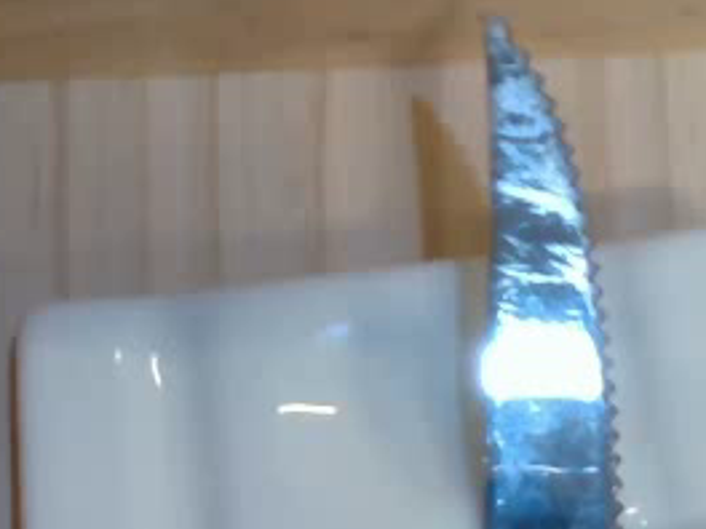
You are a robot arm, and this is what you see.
depth at the serrated blade seen at [544, 388] ... 0.22 m.
viewer distance to the spot at pixel [586, 231] ... 0.22 m.
range the spot at pixel [70, 436] to the spot at pixel [260, 337] ... 0.03 m.
the spot at pixel [38, 17] distance from the serrated blade seen at [544, 388] ... 0.09 m.
the spot at pixel [418, 362] observed depth ... 0.22 m.
real distance the spot at pixel [418, 362] to the spot at pixel [423, 52] ... 0.05 m.
